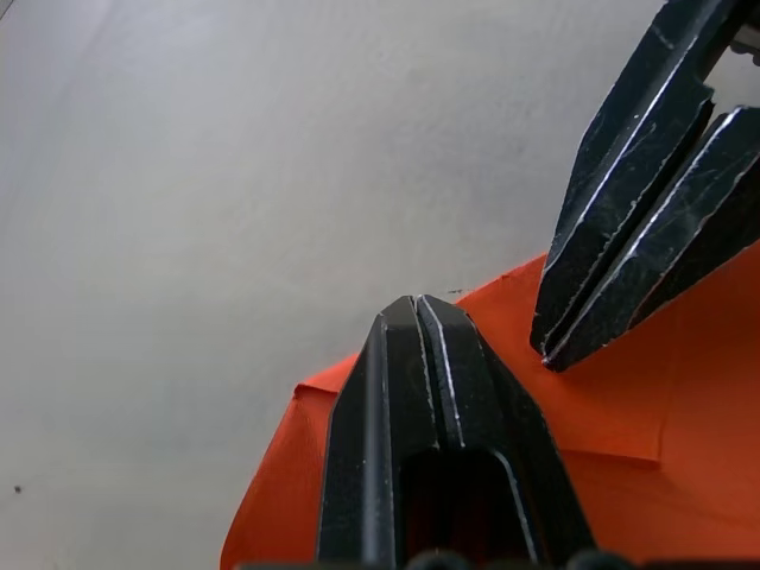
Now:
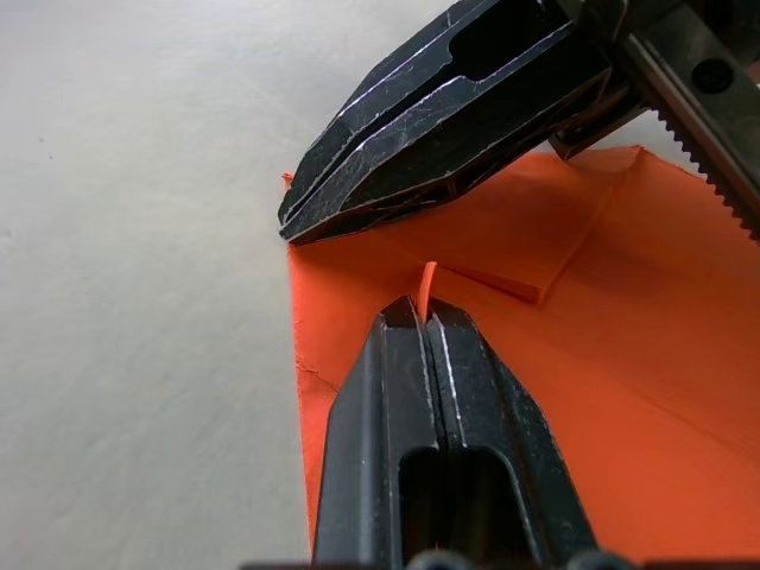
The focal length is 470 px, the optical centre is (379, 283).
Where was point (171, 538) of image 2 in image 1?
out of view
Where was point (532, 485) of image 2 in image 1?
on the gripper
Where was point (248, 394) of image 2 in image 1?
out of view
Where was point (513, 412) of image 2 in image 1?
on the gripper
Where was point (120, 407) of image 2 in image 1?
out of view
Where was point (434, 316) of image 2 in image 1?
on the gripper
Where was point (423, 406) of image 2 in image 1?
on the gripper
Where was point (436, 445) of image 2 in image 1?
on the gripper
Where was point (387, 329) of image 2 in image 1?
on the gripper
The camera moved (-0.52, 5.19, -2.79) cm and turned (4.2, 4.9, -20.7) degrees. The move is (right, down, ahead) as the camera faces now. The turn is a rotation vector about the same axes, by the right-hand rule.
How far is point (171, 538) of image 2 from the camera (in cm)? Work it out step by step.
Match in image 1: out of view, so can't triangulate
Depth ≈ 7.8 cm
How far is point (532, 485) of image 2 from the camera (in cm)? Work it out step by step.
Match in image 1: it moves with the camera, so can't triangulate
Depth ≈ 5.6 cm
